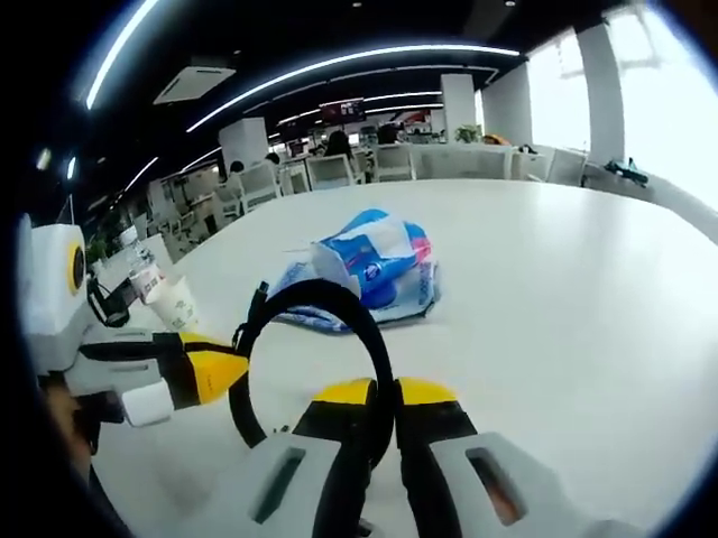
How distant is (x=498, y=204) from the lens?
0.553m

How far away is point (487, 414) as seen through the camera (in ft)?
0.482

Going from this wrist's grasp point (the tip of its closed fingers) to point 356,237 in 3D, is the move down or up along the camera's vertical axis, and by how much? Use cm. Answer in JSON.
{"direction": "up", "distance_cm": 10.0}

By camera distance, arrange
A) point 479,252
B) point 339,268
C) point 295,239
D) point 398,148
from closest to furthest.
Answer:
1. point 339,268
2. point 479,252
3. point 295,239
4. point 398,148

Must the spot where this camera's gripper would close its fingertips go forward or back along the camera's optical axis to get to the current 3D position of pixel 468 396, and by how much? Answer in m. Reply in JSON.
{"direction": "forward", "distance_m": 0.037}

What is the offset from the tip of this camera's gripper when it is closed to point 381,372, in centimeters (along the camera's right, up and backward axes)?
(-0.9, 0.5, 1.3)

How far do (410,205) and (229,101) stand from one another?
14.977ft

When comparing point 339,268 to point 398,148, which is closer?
point 339,268

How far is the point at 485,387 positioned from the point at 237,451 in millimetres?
220

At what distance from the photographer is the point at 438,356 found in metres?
0.206

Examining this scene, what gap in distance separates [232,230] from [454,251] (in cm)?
74.3

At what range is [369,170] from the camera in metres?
2.376

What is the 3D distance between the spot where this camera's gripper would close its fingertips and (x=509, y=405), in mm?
110

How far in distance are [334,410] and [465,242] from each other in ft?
1.211

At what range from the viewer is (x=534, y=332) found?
20.4 centimetres

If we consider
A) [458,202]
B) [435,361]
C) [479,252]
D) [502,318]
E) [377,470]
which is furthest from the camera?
[458,202]

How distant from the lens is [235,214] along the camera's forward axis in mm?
2557

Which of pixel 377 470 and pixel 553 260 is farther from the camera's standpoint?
pixel 553 260

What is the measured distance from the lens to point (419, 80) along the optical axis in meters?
3.750

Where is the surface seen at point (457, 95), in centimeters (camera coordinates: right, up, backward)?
(155.2, 346.9, -347.2)

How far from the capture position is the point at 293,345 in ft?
0.789

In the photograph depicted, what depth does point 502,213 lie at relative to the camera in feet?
1.626

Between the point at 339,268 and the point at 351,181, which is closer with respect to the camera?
the point at 339,268

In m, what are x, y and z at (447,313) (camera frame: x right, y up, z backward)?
(0.077, -0.044, -0.254)

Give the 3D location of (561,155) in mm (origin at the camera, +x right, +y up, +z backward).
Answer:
(1653, 1066, -1449)

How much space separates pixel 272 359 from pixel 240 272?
26.2 cm

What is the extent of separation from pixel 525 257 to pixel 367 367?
293mm
